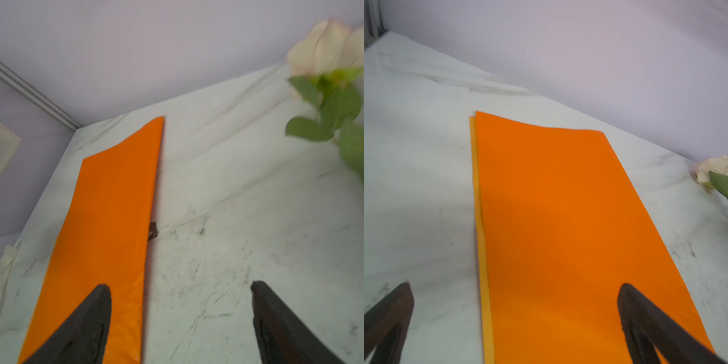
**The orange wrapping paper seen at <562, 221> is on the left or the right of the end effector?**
right

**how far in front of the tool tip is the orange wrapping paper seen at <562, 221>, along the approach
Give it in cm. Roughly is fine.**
17 centimeters

